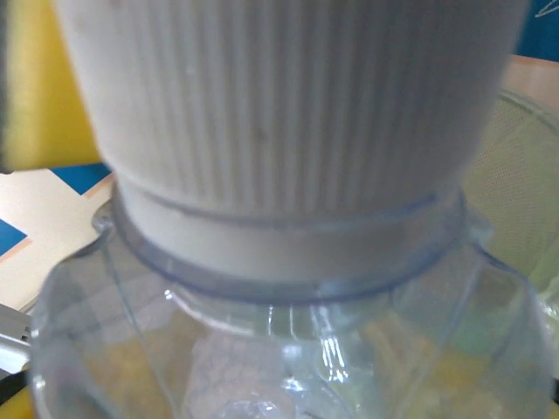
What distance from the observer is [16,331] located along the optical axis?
0.405 metres

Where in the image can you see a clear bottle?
[279, 349]

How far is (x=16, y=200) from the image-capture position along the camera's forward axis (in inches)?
24.15

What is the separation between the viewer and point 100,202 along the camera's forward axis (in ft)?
2.360

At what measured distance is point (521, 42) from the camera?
0.503m

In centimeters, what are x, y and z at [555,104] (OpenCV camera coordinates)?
(42.7, -16.2, 52.4)

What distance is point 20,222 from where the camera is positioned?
0.638 meters

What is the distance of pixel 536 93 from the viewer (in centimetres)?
53.4

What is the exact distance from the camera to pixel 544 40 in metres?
0.478

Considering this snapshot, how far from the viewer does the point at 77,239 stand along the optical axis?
72.8 cm
